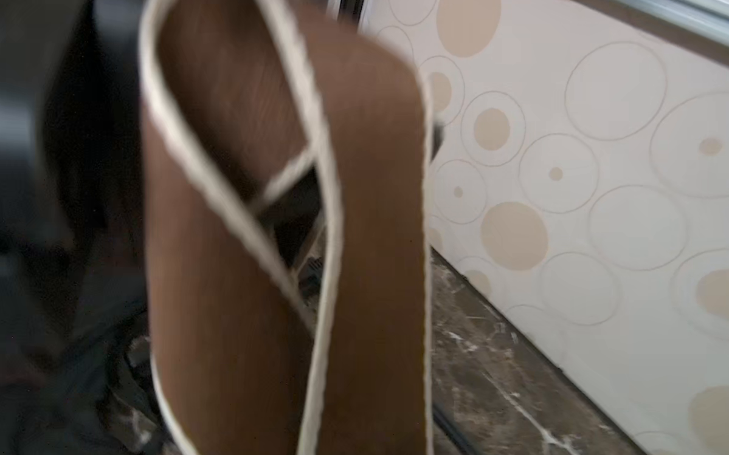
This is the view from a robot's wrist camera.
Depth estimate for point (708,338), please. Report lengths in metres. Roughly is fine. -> 0.53 metres
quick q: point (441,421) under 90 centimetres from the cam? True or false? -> true
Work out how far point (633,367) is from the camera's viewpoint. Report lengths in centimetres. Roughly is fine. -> 59 centimetres
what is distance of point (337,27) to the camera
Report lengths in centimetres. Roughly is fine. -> 8 centimetres
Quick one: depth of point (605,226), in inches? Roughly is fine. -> 23 inches
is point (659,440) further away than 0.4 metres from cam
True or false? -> true
